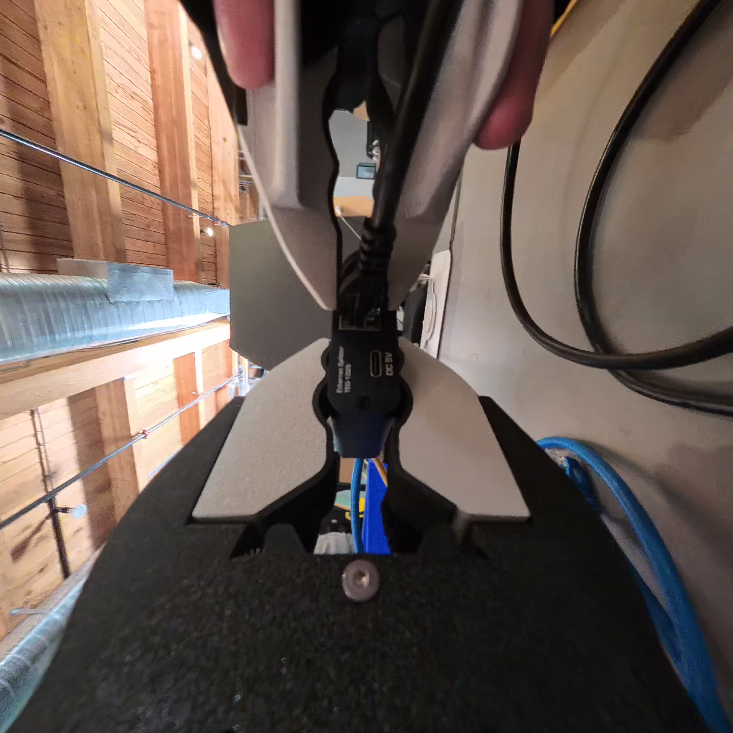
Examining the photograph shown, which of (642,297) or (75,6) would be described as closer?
(642,297)

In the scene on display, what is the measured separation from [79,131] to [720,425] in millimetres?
3916

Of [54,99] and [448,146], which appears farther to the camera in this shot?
[54,99]

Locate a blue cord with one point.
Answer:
[357, 496]

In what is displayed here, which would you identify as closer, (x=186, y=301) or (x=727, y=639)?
(x=727, y=639)

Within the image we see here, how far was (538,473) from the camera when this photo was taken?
7.0 cm

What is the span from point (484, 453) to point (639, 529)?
0.292 ft

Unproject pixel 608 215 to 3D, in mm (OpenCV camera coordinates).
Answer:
(122, -76, 155)

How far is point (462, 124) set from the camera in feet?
0.245

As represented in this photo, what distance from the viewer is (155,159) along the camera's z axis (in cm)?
359.7

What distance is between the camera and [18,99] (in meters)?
2.228

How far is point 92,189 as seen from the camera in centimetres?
258.9

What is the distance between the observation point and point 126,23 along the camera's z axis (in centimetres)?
303.8

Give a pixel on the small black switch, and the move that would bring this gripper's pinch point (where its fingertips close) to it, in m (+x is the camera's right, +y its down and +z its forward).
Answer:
(365, 380), offset (0.001, 0.014, -0.051)

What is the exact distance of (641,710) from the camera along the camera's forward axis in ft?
0.123

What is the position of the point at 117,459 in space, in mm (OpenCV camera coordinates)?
(-2624, 978, 3234)

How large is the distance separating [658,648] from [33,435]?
3.739 meters

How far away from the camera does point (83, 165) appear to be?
6.961 ft

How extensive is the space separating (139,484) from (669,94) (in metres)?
4.349
